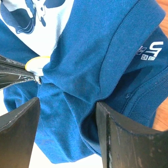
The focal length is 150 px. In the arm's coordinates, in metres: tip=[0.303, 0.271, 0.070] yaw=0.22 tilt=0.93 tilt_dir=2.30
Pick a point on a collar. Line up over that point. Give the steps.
Collar: pixel (150, 91)
Where the gripper would land: (76, 98)
Gap right in the image ≈ 0.071 m
Gap up in the image ≈ 0.012 m
Image right, in the arm's axes = (cos(yaw), sin(yaw)) = (cos(0.22), sin(0.22)) = (0.976, 0.218)
Image up, in the arm's axes = (-sin(yaw), cos(yaw)) = (-0.218, 0.976)
Move = gap right * image right + gap up * image up = 0.071 * (0.976, 0.218) + 0.012 * (-0.218, 0.976) = (0.067, 0.027) m
Goal = tip + move = (0.303, 0.271) + (0.067, 0.027) = (0.370, 0.298) m
Length of the move = sqrt(0.067^2 + 0.027^2) = 0.072 m
Already lined up (within 0.02 m)? 0.072 >= 0.02, so no
